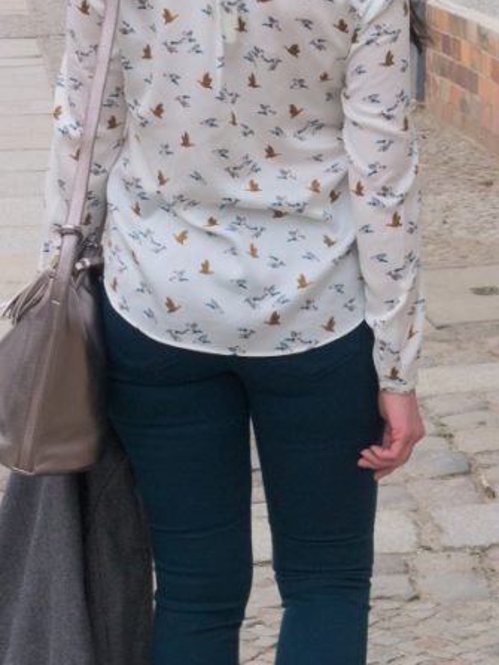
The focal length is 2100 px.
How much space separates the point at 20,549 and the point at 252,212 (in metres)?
0.61

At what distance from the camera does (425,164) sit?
1117 cm

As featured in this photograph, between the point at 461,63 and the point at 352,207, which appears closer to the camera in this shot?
the point at 352,207

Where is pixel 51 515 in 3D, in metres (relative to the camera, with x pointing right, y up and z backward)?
(-0.28, -0.25, -2.94)

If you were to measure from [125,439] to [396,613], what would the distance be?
2.03 metres

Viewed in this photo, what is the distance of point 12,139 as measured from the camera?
41.2 feet

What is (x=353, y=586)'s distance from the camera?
3.01 m

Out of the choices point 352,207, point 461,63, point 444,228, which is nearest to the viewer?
point 352,207

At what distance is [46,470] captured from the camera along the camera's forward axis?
285cm

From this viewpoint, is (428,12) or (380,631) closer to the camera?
(380,631)

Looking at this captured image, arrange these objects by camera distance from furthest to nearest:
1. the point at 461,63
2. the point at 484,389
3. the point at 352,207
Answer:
the point at 461,63 > the point at 484,389 > the point at 352,207

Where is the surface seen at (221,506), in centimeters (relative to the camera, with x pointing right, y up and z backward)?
(-4, -24, -295)

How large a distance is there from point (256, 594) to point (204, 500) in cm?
216

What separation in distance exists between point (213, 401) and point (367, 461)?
0.23 metres

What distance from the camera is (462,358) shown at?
705 centimetres

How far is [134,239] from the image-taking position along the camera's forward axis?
285 centimetres

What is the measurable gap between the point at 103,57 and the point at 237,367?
0.46 m

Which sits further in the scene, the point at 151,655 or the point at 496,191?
the point at 496,191

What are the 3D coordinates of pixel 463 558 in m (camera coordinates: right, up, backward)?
(0.53, -0.56, -5.22)

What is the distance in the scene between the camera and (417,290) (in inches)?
112

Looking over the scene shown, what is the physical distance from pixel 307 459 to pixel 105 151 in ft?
1.69

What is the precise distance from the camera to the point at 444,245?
8966 millimetres

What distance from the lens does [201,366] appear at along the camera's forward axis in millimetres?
2849
